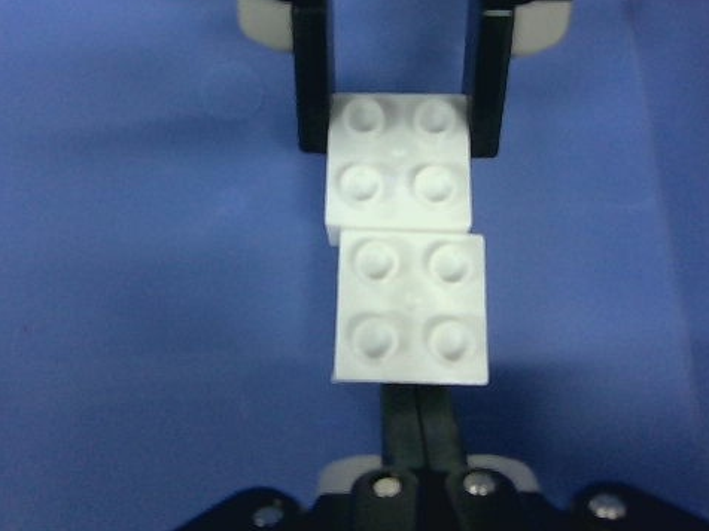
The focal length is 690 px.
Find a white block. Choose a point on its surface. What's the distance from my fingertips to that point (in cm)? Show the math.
Where the fingertips would meet: pixel (413, 426), depth ~ 16.0 cm
White block: pixel (410, 307), depth ~ 14.3 cm
Forward = object depth - fingertip depth = 14.3 - 16.0 = -1.7 cm
Right of the fingertips ~ -0.2 cm
Down from the fingertips ~ -3.1 cm
Distance = sqrt(forward**2 + right**2 + down**2) = sqrt((-1.7)**2 + (-0.2)**2 + (-3.1)**2) = 3.5 cm
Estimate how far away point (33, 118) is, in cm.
17.1
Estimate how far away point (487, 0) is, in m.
0.13
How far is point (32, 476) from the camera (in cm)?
14.8
